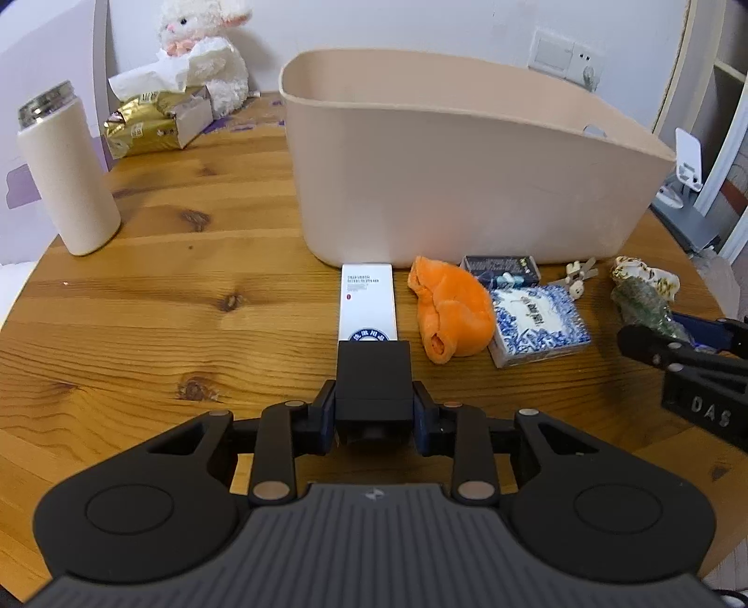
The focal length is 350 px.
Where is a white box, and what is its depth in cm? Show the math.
Position in the image: (368, 304)
Edge pixels: (340, 302), (394, 302)
Apparent size = 394 - 340 = 54 px
Real size ~ 3.2 cm
Distance from the camera = focal length * real size / apparent size = 350 * 3.2 / 54 = 20.7 cm
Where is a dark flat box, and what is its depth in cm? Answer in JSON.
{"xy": [502, 268], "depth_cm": 21.7}
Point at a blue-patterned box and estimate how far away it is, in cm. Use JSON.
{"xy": [537, 323], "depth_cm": 19.1}
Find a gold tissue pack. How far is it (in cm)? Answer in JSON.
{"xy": [154, 122], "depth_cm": 34.0}
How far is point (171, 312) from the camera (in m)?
0.208
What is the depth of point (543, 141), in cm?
15.3
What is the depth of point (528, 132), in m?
0.148
